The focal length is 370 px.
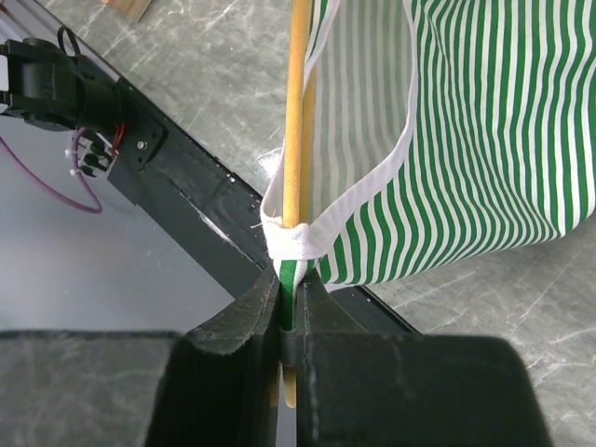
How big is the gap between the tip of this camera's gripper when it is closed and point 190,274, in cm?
36.5

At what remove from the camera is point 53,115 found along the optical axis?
0.398 m

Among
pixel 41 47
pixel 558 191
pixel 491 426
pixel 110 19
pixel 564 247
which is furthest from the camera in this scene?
pixel 110 19

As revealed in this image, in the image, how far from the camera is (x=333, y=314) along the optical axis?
8.9cm

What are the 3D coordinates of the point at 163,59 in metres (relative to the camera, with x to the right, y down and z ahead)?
(-0.189, -0.217, 0.484)

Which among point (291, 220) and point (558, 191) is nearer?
point (291, 220)

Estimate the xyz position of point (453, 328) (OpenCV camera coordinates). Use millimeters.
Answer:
(153, 110, 375)

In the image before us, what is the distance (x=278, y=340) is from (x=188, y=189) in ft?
1.344

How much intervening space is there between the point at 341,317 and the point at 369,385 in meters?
0.057

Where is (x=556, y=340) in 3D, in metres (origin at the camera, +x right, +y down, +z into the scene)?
(0.239, 0.113, 0.344)

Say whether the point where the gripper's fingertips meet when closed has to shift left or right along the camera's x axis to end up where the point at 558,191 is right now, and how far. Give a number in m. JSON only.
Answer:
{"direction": "right", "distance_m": 0.201}

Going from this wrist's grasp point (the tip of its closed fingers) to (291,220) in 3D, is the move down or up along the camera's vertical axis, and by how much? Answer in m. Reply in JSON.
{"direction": "up", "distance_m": 0.019}

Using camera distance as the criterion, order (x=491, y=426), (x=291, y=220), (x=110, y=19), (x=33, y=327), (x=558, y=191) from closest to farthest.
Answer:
(x=491, y=426) < (x=291, y=220) < (x=558, y=191) < (x=110, y=19) < (x=33, y=327)

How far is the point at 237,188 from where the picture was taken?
45.2cm

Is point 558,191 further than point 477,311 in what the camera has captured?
No

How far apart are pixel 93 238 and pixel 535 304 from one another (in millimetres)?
570

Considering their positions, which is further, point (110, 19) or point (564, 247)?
point (110, 19)

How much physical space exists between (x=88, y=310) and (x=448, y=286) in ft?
1.680

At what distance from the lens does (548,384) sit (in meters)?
0.348

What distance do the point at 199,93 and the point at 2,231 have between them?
440 millimetres

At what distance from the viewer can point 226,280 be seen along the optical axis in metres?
0.461

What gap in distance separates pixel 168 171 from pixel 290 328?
16.86 inches

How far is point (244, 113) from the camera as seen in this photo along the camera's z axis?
0.446m

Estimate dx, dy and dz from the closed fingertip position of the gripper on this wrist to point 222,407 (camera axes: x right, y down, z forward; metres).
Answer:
(-0.006, 0.007, -0.099)

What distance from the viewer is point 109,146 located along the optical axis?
0.515 m

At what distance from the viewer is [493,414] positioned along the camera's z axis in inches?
1.15

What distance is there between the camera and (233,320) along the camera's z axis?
8.3cm
